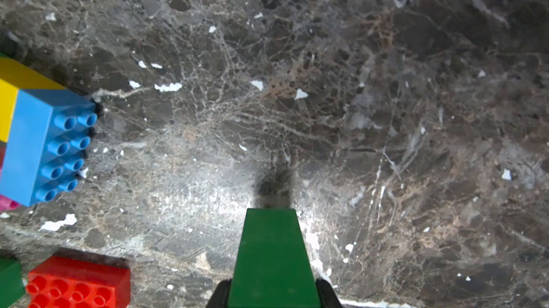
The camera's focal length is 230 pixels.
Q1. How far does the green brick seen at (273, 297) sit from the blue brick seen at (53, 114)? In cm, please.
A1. 14.5 centimetres

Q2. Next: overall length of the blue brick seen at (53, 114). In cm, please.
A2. 6.7 centimetres

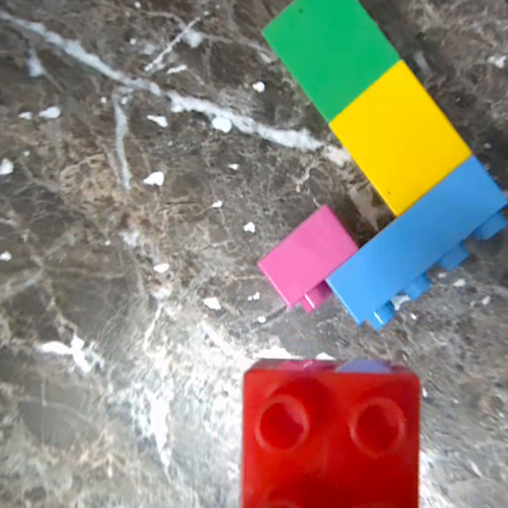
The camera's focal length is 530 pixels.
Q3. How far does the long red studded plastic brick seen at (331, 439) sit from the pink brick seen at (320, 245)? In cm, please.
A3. 10.2 centimetres

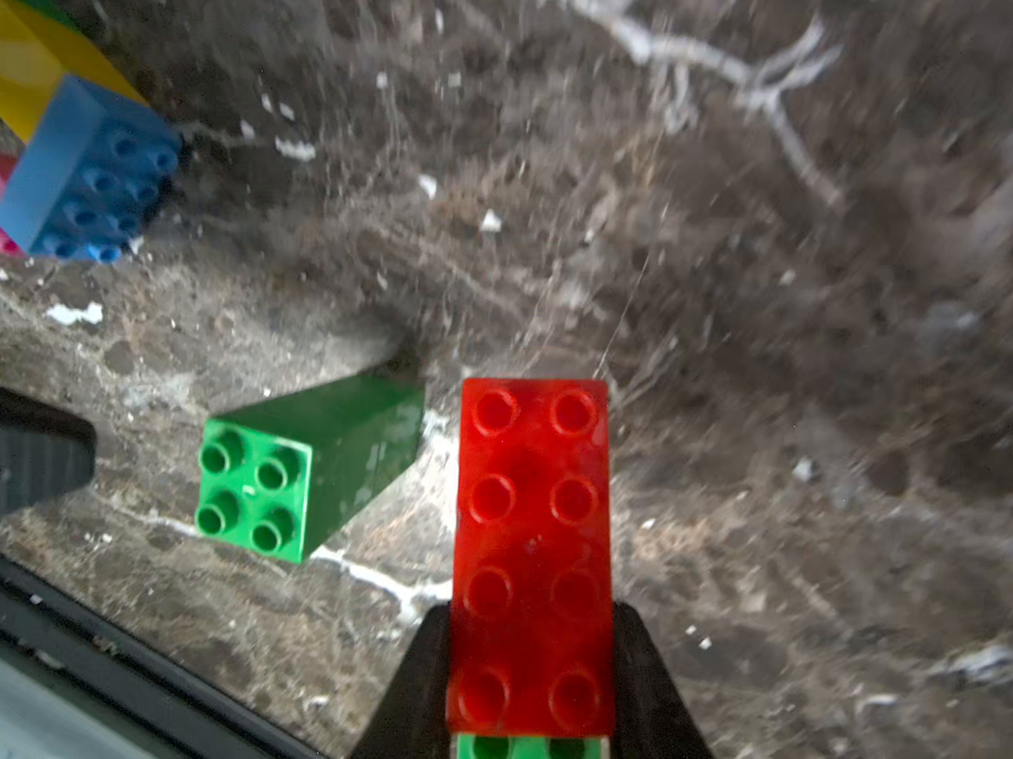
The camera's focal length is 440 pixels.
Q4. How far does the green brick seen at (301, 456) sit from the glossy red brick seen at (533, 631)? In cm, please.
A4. 7.2 centimetres

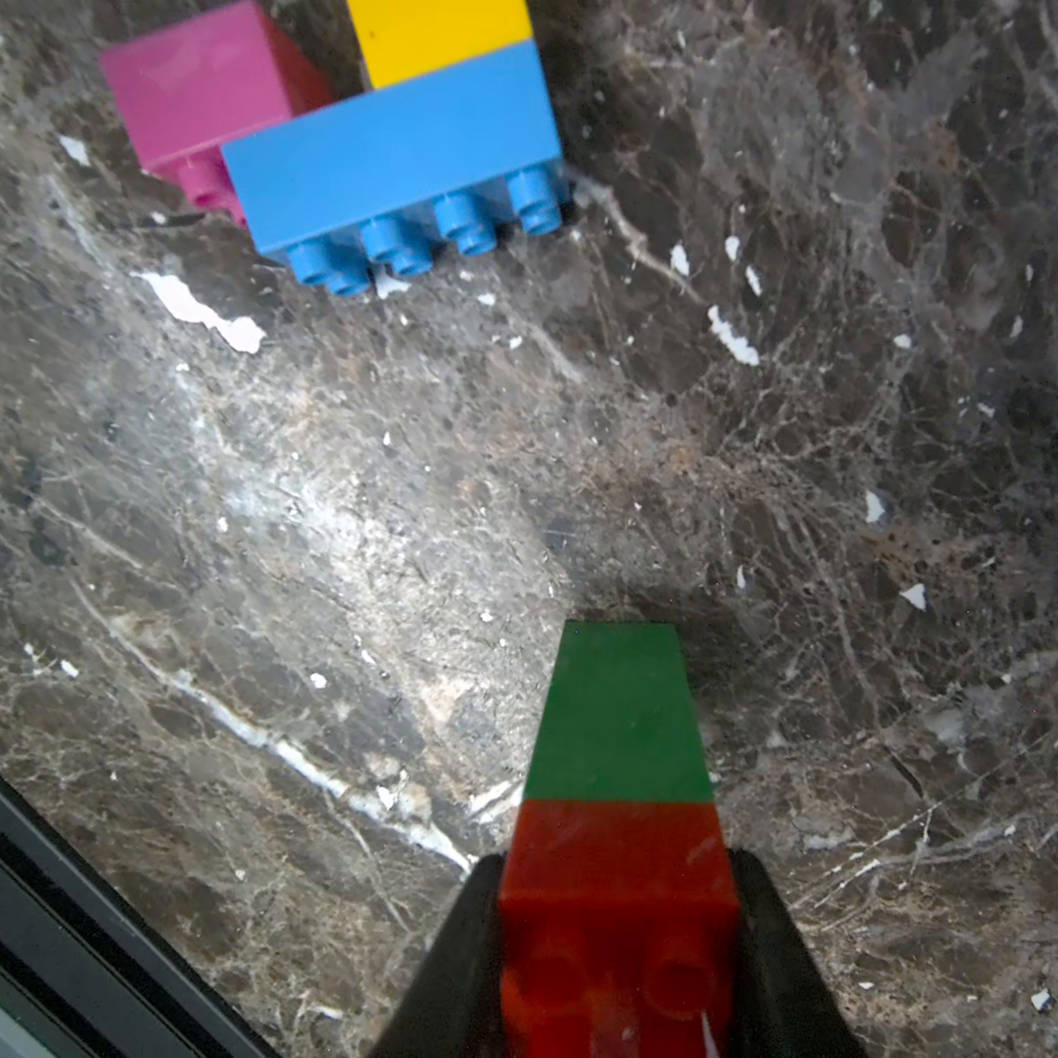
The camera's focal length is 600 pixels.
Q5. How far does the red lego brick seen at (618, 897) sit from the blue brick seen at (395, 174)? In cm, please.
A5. 12.4 centimetres

